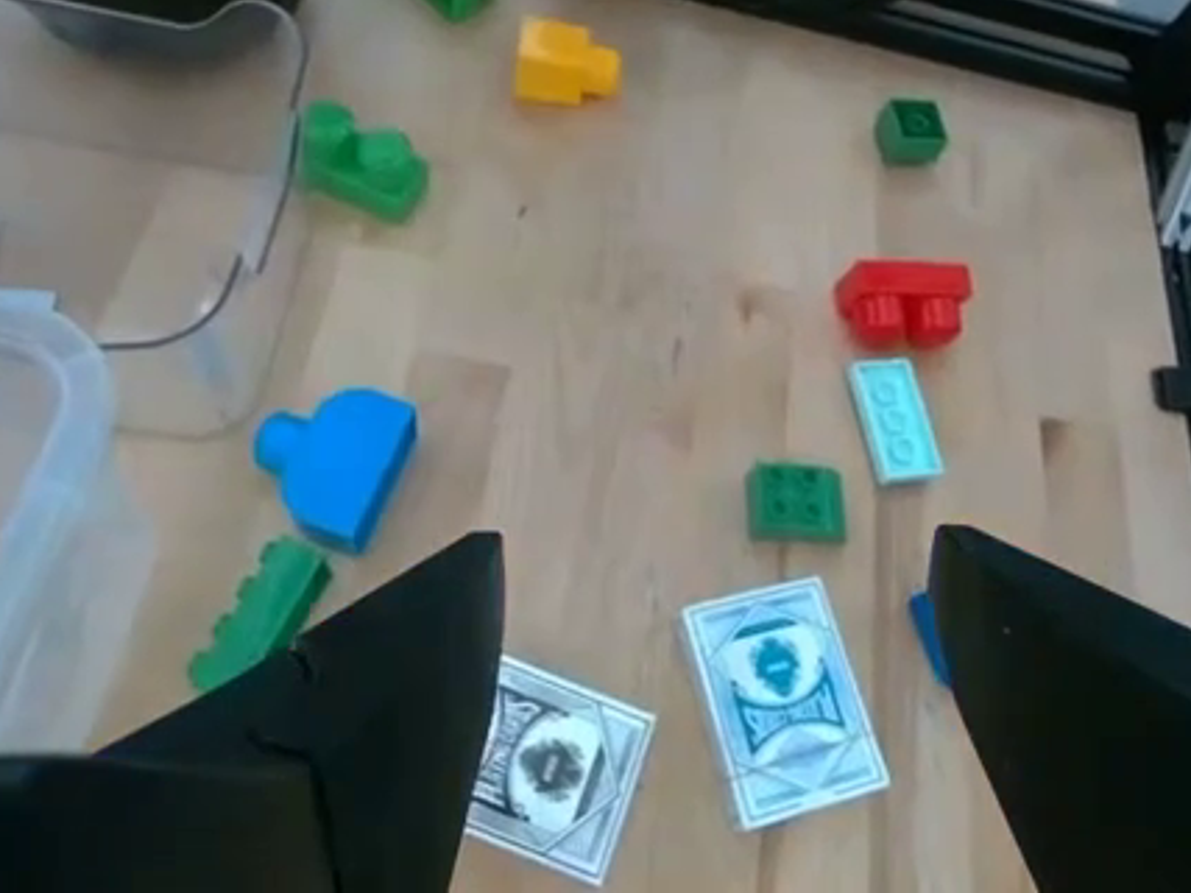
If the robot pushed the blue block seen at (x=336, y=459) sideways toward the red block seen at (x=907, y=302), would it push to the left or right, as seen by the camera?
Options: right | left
right
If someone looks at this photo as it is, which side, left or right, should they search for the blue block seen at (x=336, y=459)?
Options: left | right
left
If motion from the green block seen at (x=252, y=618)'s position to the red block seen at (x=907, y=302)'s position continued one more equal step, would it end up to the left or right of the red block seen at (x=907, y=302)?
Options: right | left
right
